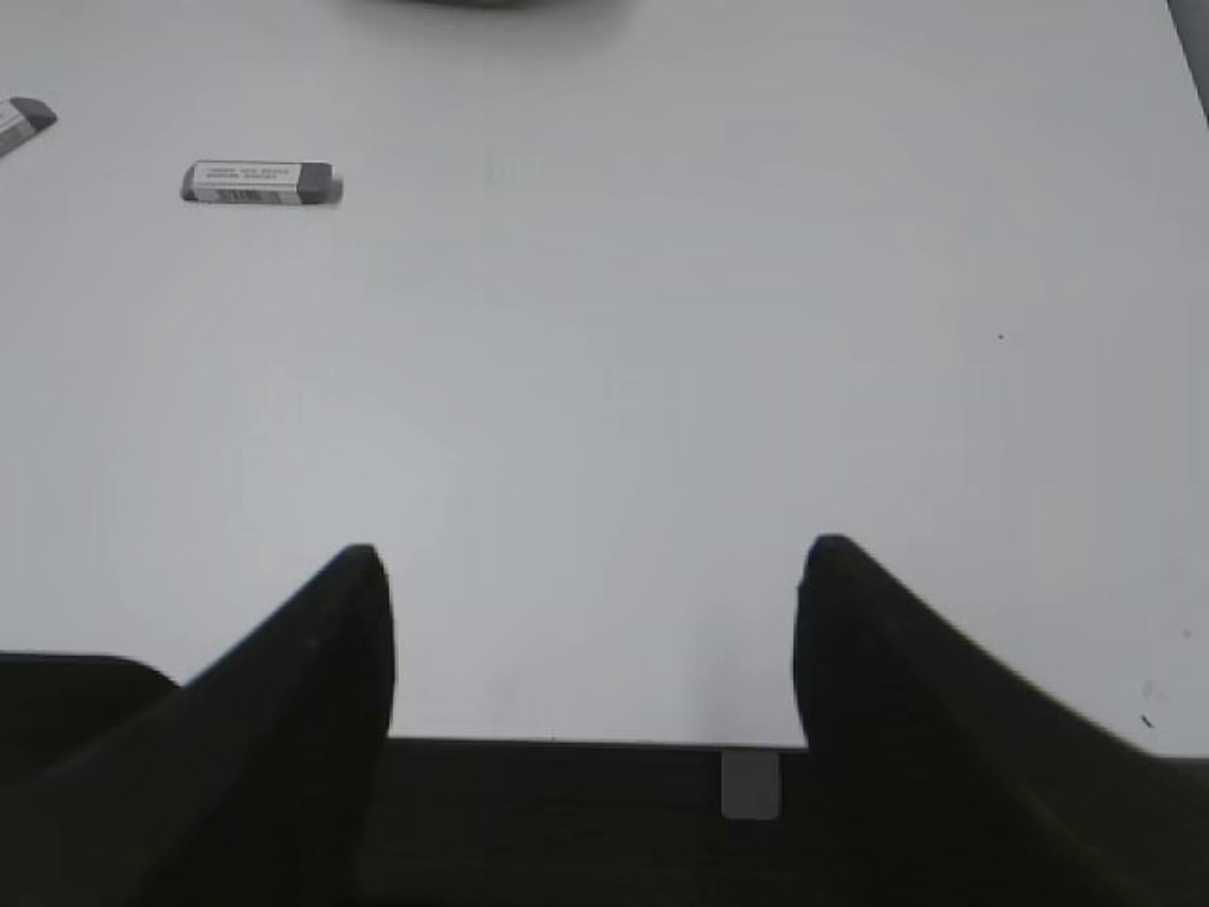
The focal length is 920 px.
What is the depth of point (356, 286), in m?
0.377
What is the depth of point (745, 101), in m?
0.421
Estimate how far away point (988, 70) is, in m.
0.429
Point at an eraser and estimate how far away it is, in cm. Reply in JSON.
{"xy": [212, 180], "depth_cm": 38.9}
